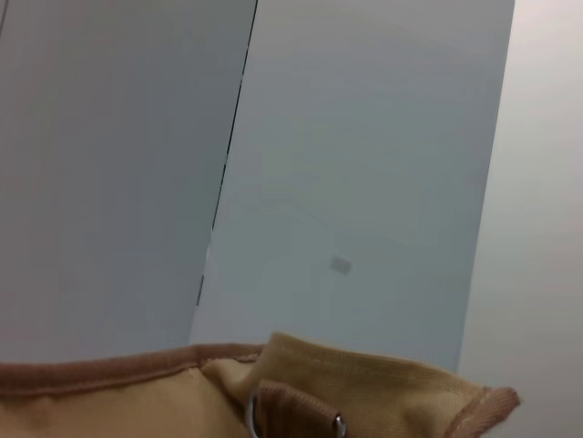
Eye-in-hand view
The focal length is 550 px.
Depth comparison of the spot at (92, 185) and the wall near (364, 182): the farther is the wall near (364, 182).
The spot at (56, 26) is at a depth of 49.4 cm.
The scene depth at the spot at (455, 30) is 86.5 cm.
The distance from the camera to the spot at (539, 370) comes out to 82.7 cm.
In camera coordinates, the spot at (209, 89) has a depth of 75.5 cm.
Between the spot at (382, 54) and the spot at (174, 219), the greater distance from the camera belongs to the spot at (382, 54).
